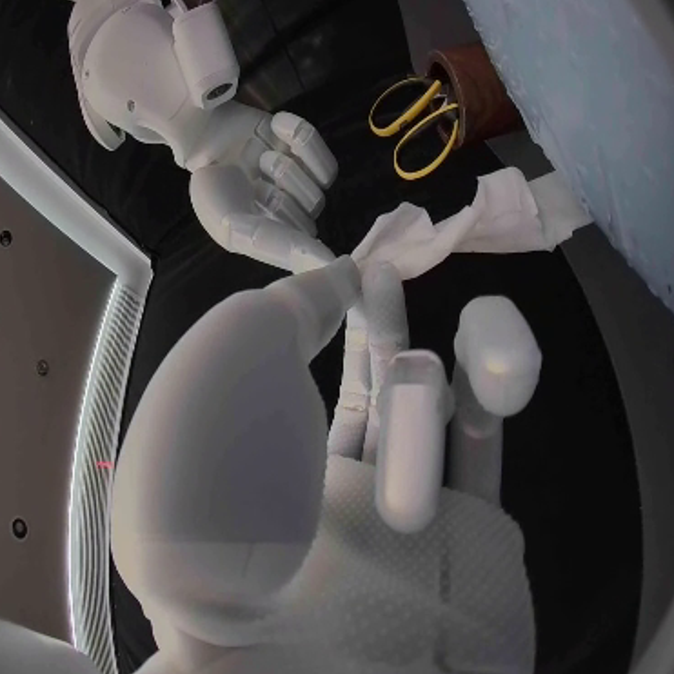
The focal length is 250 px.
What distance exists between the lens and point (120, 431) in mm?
885

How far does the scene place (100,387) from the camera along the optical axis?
2.779 ft

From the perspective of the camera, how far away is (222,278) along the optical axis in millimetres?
923

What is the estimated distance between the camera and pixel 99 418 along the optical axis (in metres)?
0.80

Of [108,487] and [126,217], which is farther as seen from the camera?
[126,217]

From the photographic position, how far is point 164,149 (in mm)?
845

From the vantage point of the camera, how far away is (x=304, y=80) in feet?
2.56

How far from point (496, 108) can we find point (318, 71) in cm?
91.4

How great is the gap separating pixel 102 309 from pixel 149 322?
0.28 metres

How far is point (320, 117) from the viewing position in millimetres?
908

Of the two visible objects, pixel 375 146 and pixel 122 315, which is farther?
pixel 122 315

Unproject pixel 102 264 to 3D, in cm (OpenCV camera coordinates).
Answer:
(-127.6, -33.6, 93.9)

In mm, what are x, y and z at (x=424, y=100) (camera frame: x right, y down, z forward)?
(99, -202, 212)

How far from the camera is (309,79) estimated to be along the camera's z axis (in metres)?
0.78

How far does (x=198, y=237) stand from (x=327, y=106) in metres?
0.83

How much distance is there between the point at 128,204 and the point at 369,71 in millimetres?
1337

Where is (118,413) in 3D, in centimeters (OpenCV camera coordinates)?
(-110.0, 31.2, 91.1)

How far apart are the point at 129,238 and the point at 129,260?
116 mm

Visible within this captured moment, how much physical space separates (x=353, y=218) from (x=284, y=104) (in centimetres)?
57.5

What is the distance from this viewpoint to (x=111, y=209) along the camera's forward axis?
3.131 feet
